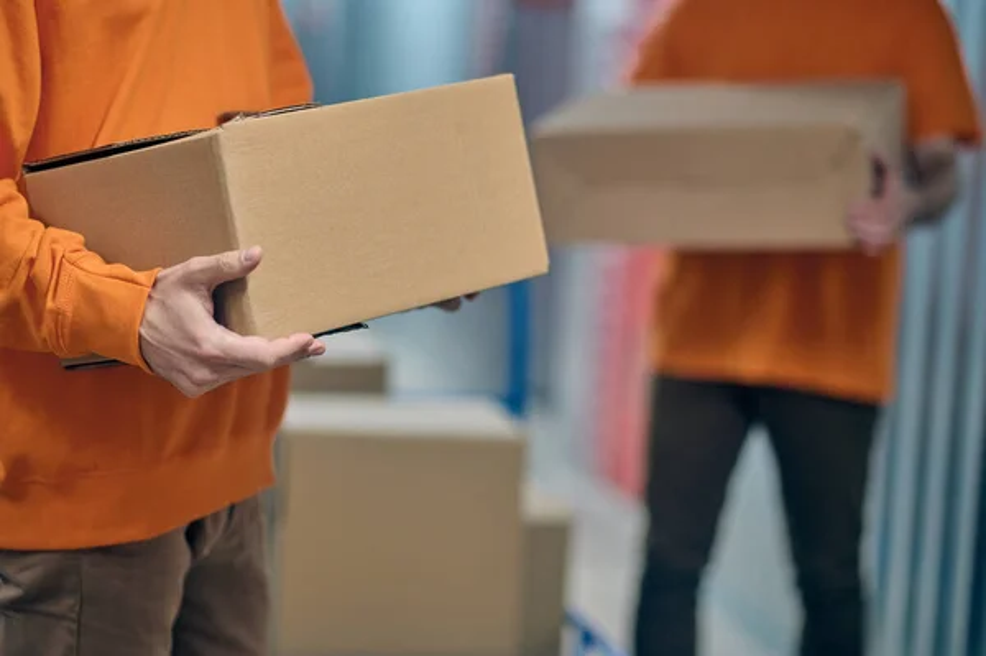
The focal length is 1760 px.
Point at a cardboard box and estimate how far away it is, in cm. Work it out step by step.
Position in the image: (321, 204)
Endpoints: (35, 214), (533, 199)
Size in the image = √((533 - 35)² + (214 - 199)²) = 498 px
True size ≈ 44.0 cm
Depth = focal length × true size / size in the image = 1760 × 44.0 / 498 = 155.5 cm
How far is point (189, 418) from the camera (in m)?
1.620
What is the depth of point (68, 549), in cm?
155.9
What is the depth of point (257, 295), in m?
1.491
